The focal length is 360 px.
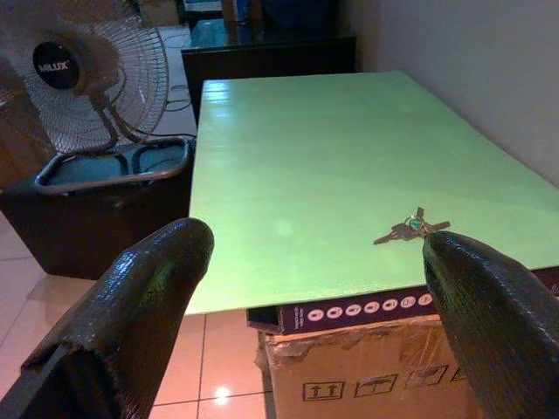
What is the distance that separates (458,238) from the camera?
0.089 metres

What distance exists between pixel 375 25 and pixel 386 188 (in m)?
0.673

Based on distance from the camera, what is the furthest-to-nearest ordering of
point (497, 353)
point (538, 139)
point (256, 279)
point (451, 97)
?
point (451, 97) → point (538, 139) → point (256, 279) → point (497, 353)

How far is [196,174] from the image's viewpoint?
0.479 m

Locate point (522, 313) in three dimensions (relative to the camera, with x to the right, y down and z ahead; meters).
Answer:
(0.043, 0.019, 0.063)

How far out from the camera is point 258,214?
0.412m

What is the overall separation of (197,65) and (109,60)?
28.4 cm

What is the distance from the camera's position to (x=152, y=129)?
2.968 feet

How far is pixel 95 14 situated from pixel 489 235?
2.711ft

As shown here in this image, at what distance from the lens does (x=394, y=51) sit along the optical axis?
84.8cm

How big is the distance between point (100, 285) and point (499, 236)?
40.1 centimetres

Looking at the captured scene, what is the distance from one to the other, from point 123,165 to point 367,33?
76.1 centimetres

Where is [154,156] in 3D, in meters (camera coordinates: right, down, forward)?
(-0.361, -0.144, 0.991)

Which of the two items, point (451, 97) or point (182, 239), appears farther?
point (451, 97)

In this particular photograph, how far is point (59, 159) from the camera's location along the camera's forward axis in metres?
0.976

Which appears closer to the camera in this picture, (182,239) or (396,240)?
(182,239)

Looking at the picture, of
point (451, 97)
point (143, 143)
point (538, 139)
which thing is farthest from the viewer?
point (143, 143)

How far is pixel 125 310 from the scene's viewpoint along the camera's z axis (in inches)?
2.46

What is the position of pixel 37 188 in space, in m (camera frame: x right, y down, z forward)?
(-0.610, -0.048, 0.876)

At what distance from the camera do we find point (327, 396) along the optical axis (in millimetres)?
421

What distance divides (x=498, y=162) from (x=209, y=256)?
0.510 metres

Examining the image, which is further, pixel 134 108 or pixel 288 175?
pixel 134 108

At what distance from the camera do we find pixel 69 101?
804mm
